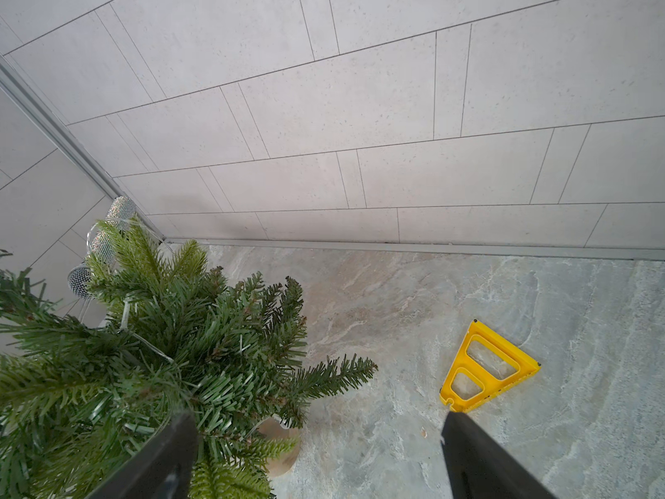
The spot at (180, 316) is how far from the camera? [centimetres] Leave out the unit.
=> 22.2
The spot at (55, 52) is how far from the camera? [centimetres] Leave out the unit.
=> 49.8
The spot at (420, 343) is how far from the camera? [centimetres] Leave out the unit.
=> 45.0
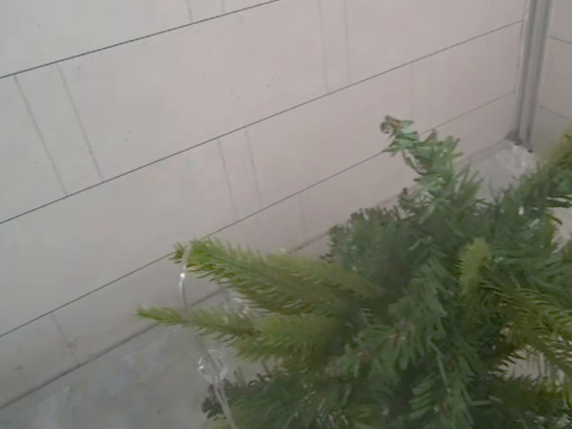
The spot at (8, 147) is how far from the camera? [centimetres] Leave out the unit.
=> 55.9
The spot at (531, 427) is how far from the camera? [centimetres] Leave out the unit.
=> 24.3
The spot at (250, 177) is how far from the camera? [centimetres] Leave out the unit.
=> 69.9
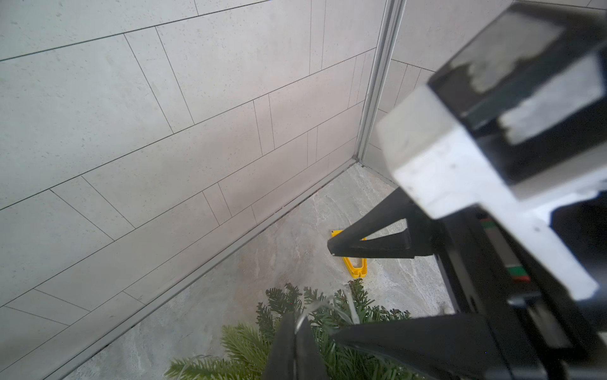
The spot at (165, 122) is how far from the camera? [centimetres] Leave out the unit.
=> 33.7
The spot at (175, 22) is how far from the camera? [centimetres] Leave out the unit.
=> 27.3
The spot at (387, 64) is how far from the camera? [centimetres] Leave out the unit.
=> 58.0
